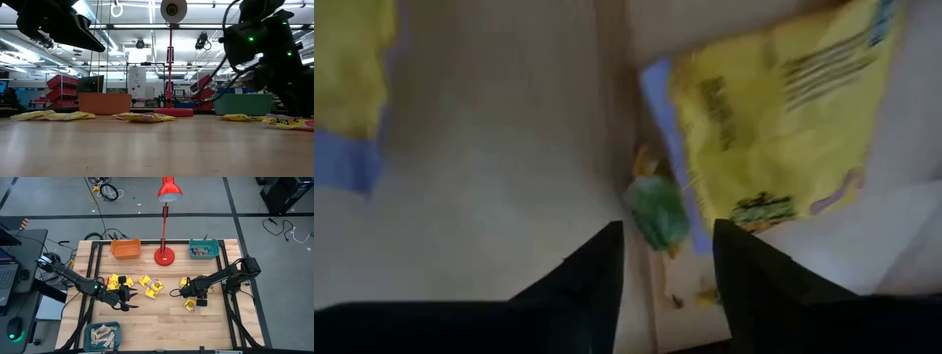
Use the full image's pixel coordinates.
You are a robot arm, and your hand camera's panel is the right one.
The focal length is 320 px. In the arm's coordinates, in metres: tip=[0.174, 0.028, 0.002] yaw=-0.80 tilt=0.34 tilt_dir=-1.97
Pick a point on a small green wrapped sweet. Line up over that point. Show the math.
Small green wrapped sweet: pixel (658, 212)
Spot straight below the gripper: (659, 226)
Gap right in the image ≈ -0.001 m
Gap up in the image ≈ 0.005 m
Image right, in the arm's axes = (cos(yaw), sin(yaw)) = (cos(-0.80), sin(-0.80)) = (0.697, -0.717)
Image up, in the arm's axes = (-sin(yaw), cos(yaw)) = (0.717, 0.697)
Move = gap right * image right + gap up * image up = -0.001 * (0.697, -0.717) + 0.005 * (0.717, 0.697) = (0.003, 0.004) m
Goal = tip + move = (0.174, 0.028) + (0.003, 0.004) = (0.177, 0.032) m
Distance to move = sqrt(0.003^2 + 0.004^2) = 0.005 m
Lined up before the move (within 0.02 m)? 0.005 < 0.02, so yes
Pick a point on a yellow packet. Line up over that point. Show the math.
Yellow packet: pixel (775, 117)
Spot straight below the gripper: (659, 226)
Gap right in the image ≈ 0.033 m
Gap up in the image ≈ 0.038 m
Image right, in the arm's axes = (cos(yaw), sin(yaw)) = (cos(-0.80), sin(-0.80)) = (0.697, -0.717)
Image up, in the arm's axes = (-sin(yaw), cos(yaw)) = (0.717, 0.697)
Move = gap right * image right + gap up * image up = 0.033 * (0.697, -0.717) + 0.038 * (0.717, 0.697) = (0.050, 0.003) m
Goal = tip + move = (0.174, 0.028) + (0.050, 0.003) = (0.224, 0.031) m
Distance to move = sqrt(0.050^2 + 0.003^2) = 0.050 m
Lined up before the move (within 0.02 m)? 0.050 >= 0.02, so no
